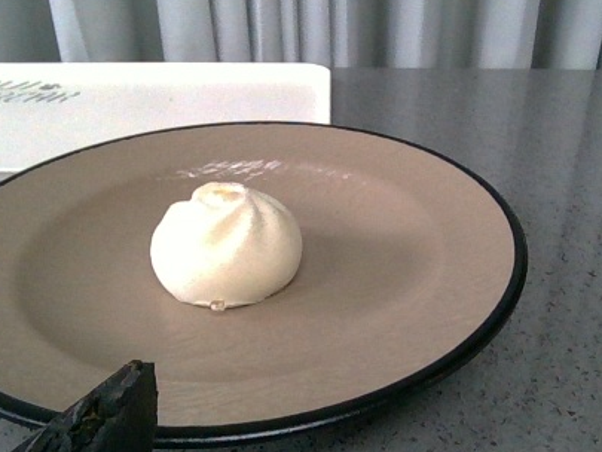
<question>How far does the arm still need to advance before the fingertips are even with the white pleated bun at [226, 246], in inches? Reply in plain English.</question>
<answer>In the pointing direction, the distance still to close between the jaws and the white pleated bun at [226, 246] is 4.4in.</answer>
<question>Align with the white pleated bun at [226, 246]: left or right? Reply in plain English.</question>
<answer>Relative to my fingers, the white pleated bun at [226, 246] is on my left.</answer>
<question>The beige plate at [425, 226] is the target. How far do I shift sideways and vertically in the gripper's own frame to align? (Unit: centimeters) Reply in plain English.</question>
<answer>The in-plane displacement from the gripper axis to the beige plate at [425, 226] amounts to 3.1cm right and 5.3cm down.</answer>
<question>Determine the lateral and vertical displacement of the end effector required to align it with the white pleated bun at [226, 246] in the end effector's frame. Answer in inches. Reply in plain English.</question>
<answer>To center the white pleated bun at [226, 246] on the tool axis, the gripper moves 1.9in left and 1.5in down.</answer>
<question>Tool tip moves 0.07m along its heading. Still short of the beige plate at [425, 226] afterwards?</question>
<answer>Yes.</answer>
